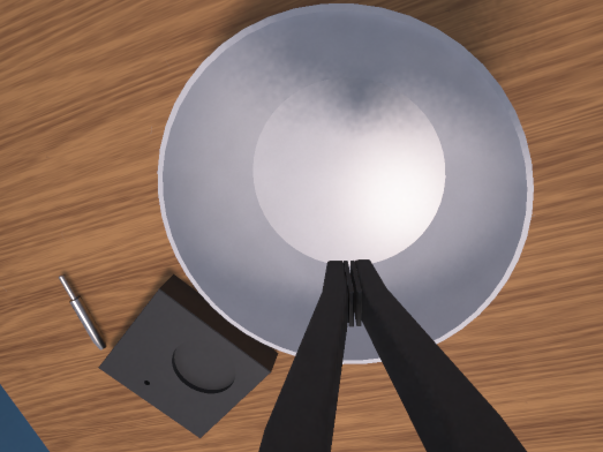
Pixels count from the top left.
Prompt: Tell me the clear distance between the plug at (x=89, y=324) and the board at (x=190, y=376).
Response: 5 millimetres.

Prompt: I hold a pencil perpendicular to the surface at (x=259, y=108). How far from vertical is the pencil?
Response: 48°.

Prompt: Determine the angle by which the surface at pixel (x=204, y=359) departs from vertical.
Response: 90°.

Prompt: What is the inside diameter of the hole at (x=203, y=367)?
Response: 42 millimetres.

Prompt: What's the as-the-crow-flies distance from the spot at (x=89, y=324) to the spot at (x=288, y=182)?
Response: 175 millimetres.

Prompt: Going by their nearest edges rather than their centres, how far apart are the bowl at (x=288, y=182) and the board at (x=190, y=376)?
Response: 53 millimetres.

